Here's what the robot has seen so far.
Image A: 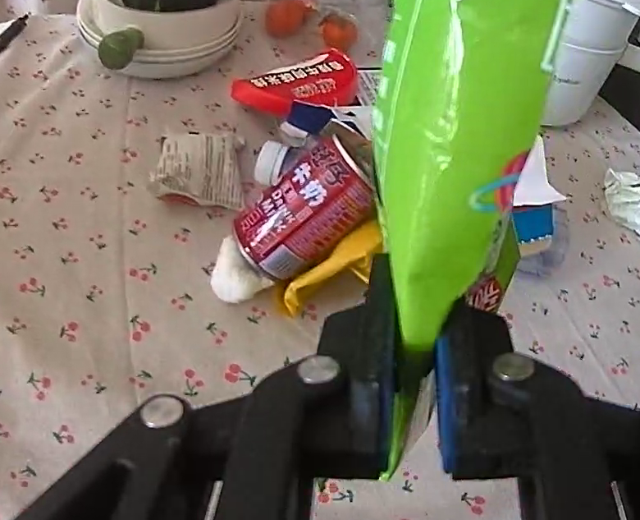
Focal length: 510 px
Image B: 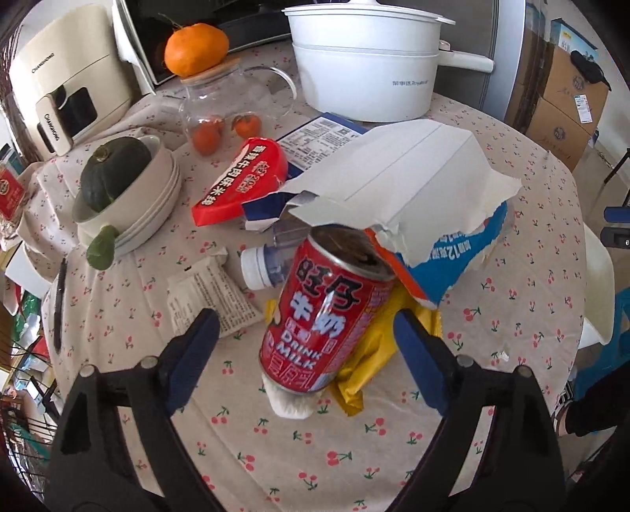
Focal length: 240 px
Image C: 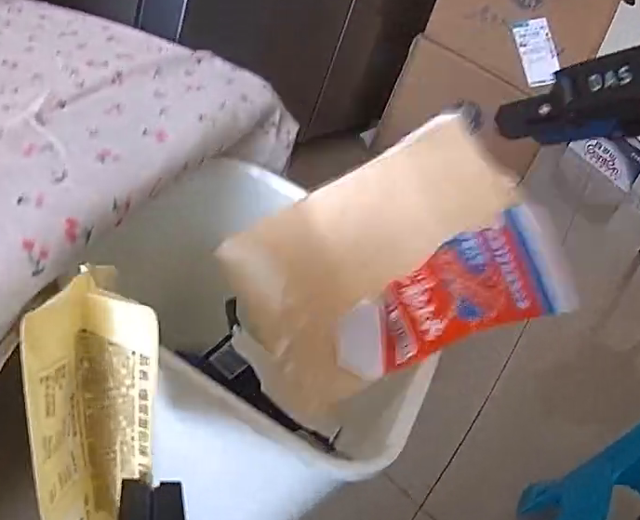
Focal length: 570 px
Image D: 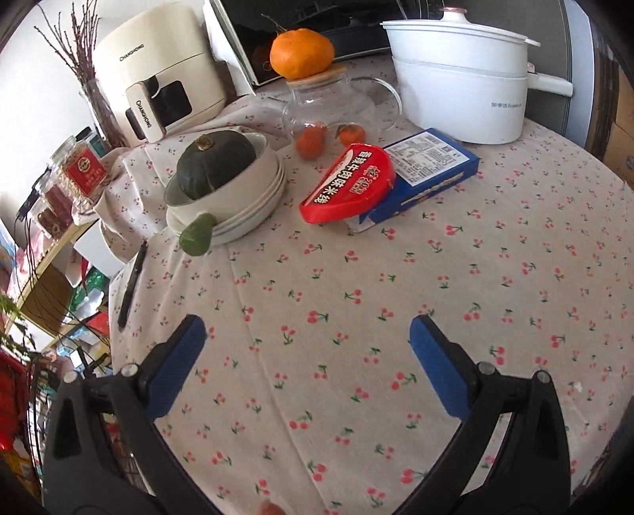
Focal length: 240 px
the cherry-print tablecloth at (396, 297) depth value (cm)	18.4
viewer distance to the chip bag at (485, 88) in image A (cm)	6.8
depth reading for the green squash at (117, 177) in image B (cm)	19.1
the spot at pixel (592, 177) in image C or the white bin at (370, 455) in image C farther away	spot at pixel (592, 177) in image C
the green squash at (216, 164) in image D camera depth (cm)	23.6
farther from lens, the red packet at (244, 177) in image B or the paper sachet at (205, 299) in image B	red packet
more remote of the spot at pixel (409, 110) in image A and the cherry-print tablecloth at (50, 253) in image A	cherry-print tablecloth at (50, 253) in image A
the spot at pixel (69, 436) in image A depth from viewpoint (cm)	23.7
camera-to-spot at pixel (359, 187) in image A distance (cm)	27.6
